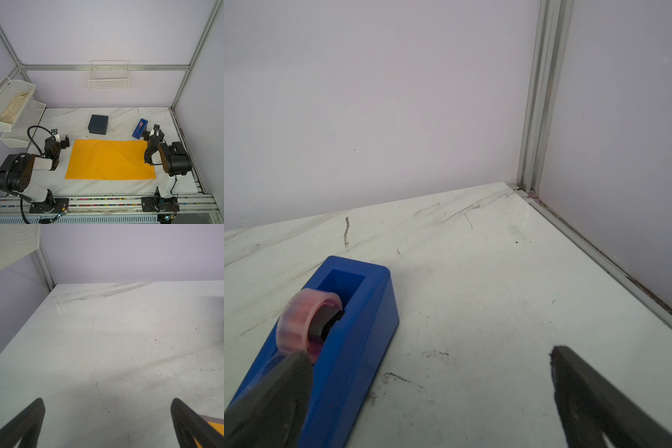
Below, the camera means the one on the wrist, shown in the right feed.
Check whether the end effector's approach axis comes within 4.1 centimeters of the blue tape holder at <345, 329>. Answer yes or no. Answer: No
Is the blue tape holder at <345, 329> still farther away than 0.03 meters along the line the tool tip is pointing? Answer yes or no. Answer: Yes
